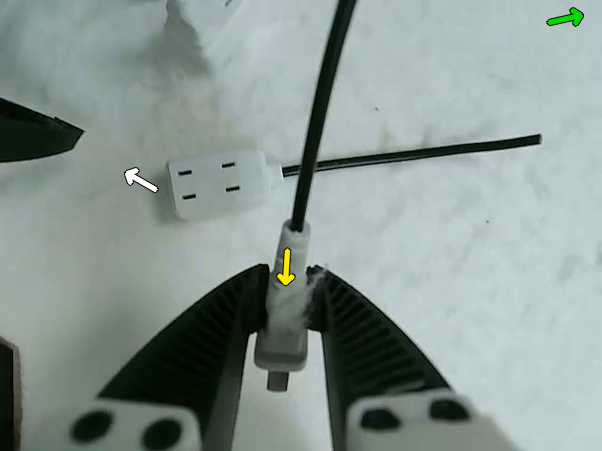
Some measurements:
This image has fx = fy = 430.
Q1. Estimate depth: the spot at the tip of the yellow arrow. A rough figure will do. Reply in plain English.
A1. As far as I can tell, the spot at the tip of the yellow arrow is 124 millimeters from the camera.

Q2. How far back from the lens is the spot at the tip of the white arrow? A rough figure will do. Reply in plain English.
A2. The z-distance from the camera to the spot at the tip of the white arrow is 230 millimeters.

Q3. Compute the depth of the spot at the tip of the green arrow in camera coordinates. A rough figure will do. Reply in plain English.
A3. In this image, the depth of the spot at the tip of the green arrow is roughly 230 millimeters.

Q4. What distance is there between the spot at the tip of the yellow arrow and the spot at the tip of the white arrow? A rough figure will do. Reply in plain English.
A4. As the crow flies, the spot at the tip of the yellow arrow to the spot at the tip of the white arrow is 144 millimeters.

